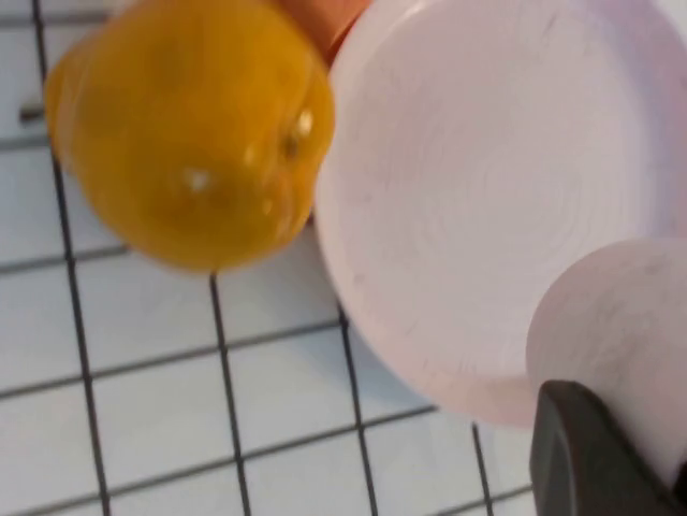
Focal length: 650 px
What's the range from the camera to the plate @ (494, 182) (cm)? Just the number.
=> 30.6
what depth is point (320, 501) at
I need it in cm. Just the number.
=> 27.3
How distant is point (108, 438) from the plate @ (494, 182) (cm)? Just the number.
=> 20.0
